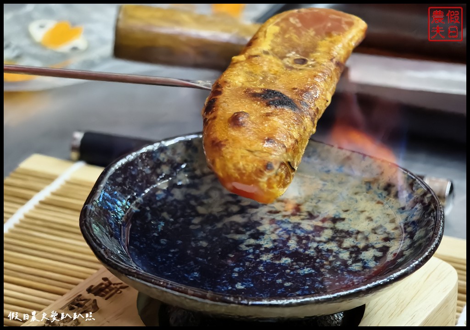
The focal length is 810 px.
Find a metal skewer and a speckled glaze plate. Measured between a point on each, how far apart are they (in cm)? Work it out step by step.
Metal skewer: at (106, 77), depth ~ 29.4 cm
Speckled glaze plate: at (260, 241), depth ~ 31.5 cm
Difference across the image ~ 8.4 cm
Depth difference = 31.5 - 29.4 = 2.1 cm
Straight-line distance = sqrt(difference across the image**2 + depth difference**2) = sqrt(8.4**2 + 2.1**2) = 8.7 cm
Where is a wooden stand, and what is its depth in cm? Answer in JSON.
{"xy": [383, 310], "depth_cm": 31.6}
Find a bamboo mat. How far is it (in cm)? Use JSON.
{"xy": [62, 243], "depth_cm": 37.4}
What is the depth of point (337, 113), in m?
0.521
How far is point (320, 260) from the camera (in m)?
0.303
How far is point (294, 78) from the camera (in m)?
0.314
